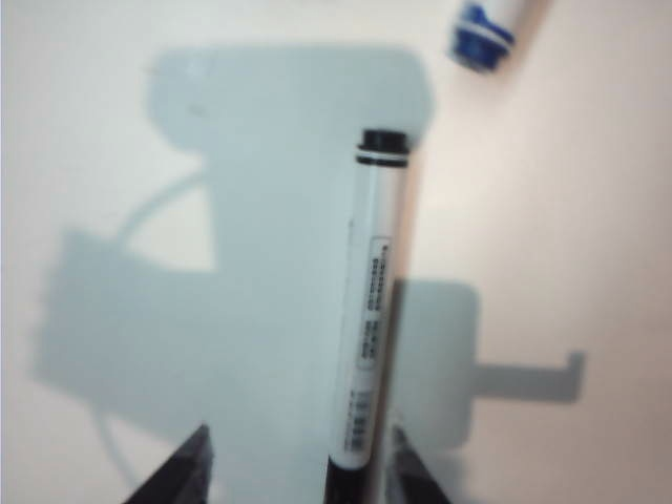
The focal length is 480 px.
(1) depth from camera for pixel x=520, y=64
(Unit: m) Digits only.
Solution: 0.132
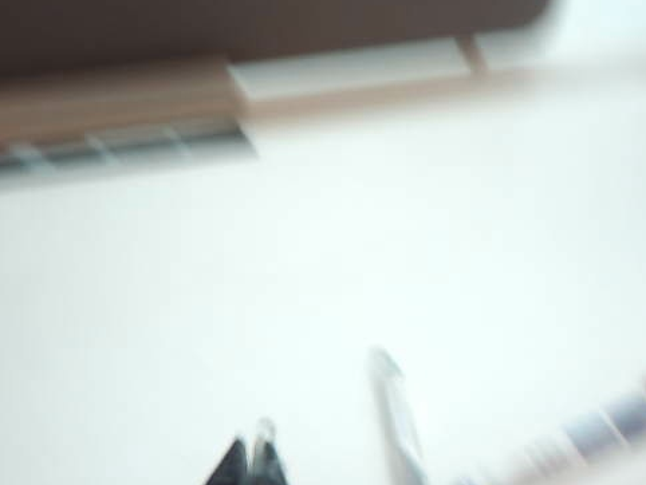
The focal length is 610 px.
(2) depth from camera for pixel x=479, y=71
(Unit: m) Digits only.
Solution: 0.798
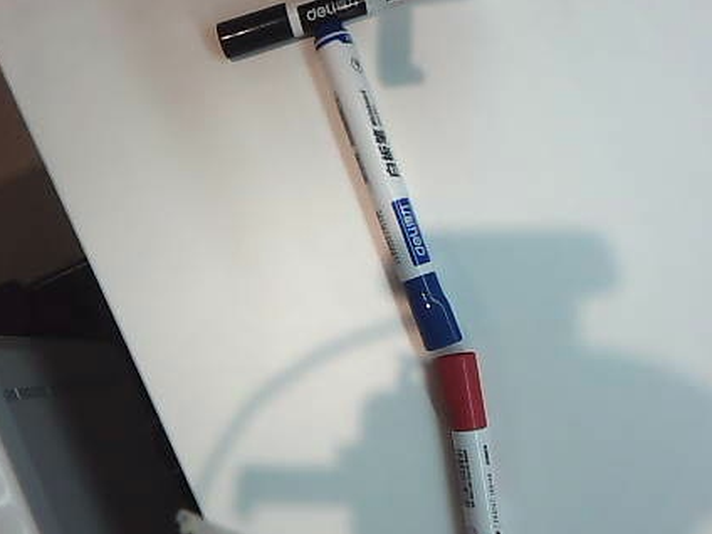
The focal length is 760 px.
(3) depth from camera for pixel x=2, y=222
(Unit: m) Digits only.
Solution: 1.095
